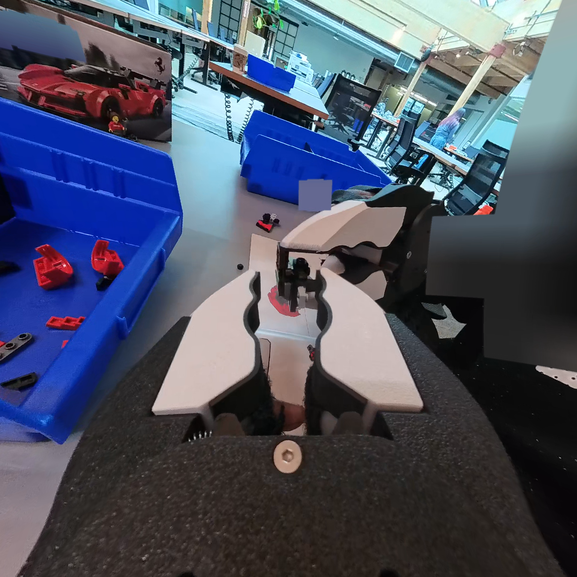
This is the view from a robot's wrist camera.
depth from camera for pixel <3, 423>
Report lengths in centimeters. Number only. 10.1
Estimate depth: pixel <432, 400>. Report lengths in centimeters. Number only. 6.4
Estimate how far pixel <451, 349> lies from pixel <402, 515> in the physical scene. Report lengths in centimeters. Number only. 31.5
need distance pixel <124, 63> to pixel <3, 423>
Report lengths in centimeters. Number only. 53.8
